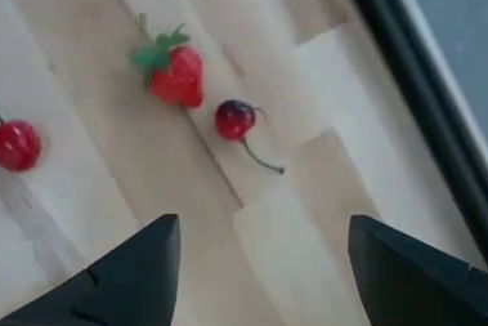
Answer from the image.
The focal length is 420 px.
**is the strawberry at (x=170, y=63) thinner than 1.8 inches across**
yes

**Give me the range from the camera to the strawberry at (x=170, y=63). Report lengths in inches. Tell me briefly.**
8.4 inches or so.

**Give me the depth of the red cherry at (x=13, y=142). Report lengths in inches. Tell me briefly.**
Somewhere near 8.0 inches.

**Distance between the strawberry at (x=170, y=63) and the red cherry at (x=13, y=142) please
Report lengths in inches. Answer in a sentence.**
It's about 3.4 inches.

